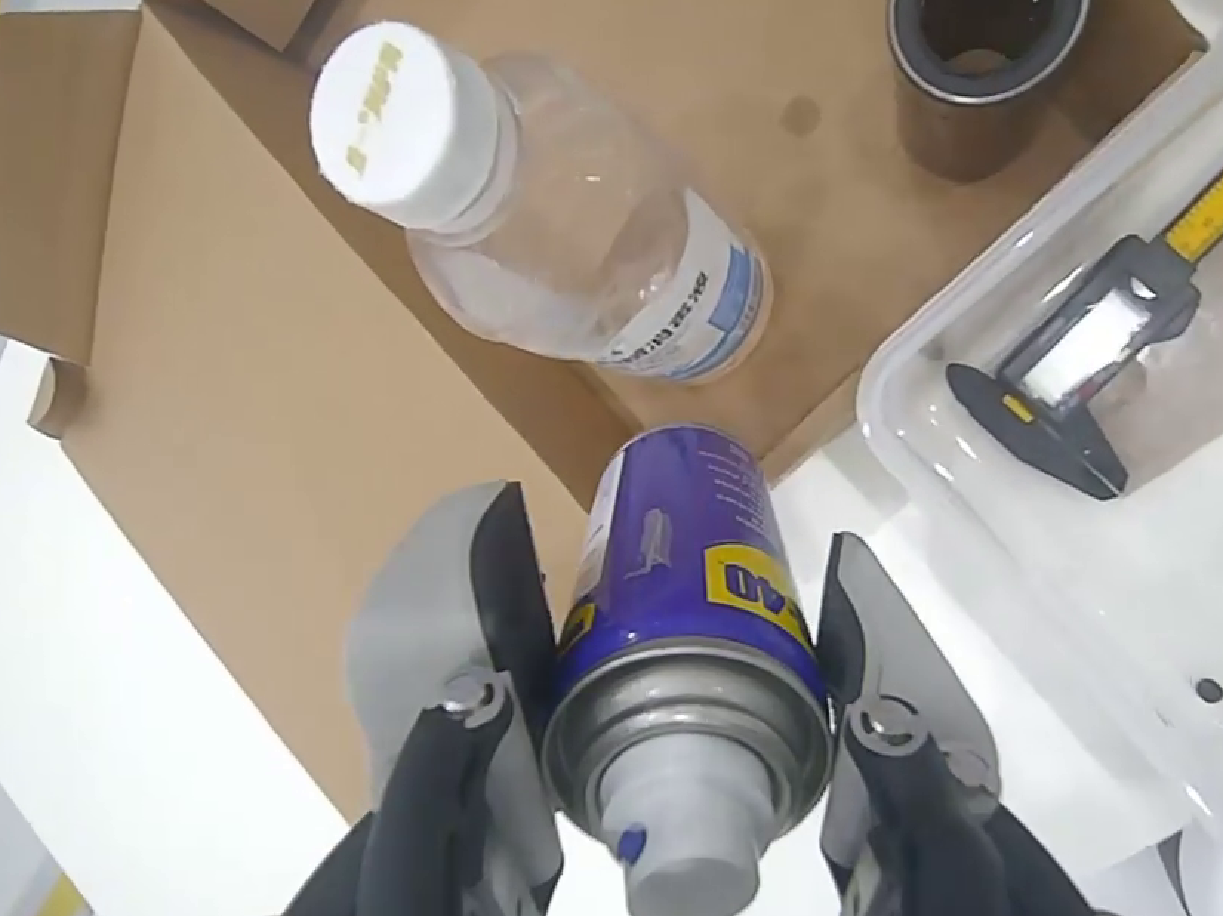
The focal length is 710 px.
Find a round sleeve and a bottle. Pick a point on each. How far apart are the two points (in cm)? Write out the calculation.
Round sleeve: at (988, 27), depth ≈ 20.1 cm
Bottle: at (550, 206), depth ≈ 14.2 cm
Gap in the image plane ≈ 14.4 cm
Depth gap = 20.1 - 14.2 = 5.9 cm
Total distance = sqrt(gap in the image plane^2 + depth gap^2) = sqrt(14.4^2 + 5.9^2) = 15.6 cm
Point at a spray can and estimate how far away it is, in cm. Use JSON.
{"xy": [698, 604], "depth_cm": 10.9}
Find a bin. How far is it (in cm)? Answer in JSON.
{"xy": [917, 354], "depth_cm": 17.7}
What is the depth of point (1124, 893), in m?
0.931
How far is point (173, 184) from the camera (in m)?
0.294
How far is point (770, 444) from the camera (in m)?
0.287
